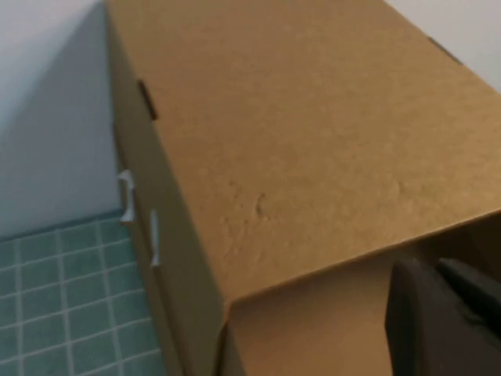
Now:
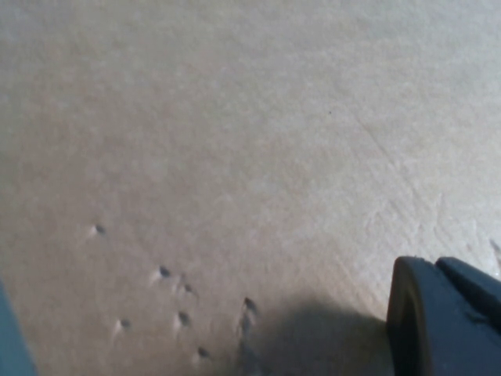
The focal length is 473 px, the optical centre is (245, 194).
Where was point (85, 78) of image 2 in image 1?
[212, 133]
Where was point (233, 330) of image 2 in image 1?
[261, 208]
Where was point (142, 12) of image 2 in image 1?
[235, 109]
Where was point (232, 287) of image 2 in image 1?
[262, 196]
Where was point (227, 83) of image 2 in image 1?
[269, 131]
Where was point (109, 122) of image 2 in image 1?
[220, 147]
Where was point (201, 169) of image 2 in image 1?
[254, 160]
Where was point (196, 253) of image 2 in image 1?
[249, 186]
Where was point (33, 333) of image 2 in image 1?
[194, 203]
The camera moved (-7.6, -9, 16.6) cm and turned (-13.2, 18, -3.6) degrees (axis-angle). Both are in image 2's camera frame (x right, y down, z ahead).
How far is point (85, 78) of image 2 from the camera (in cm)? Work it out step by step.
Same point in image 1: (212, 133)
Lens distortion: small
Without the rotation = (212, 133) rotated by (13.2, -18, 3.6) degrees = (54, -1)
Shift in y = -1 - 78 = -79 px
Pixels from centre = -1 - 194 = -195 px
Depth = (focal length * move down - pixels from centre * move ahead) / shift = (473 * (-9) - (-195) * 16.6) / (-79) = (-4257 - (-3237)) / (-79) = -1020 / (-79) = 12.9 cm
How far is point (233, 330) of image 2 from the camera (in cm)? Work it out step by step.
Same point in image 1: (261, 208)
Lens distortion: small
Without the rotation = (261, 208) rotated by (13.2, -18, 3.6) degrees = (110, 91)
Shift in y = 91 - 330 = -239 px
Pixels from centre = 91 - 194 = -103 px
Depth = (focal length * move down - pixels from centre * move ahead) / shift = (473 * (-9) - (-103) * 16.6) / (-239) = (-4257 - (-1709.8)) / (-239) = -2547.2 / (-239) = 10.7 cm
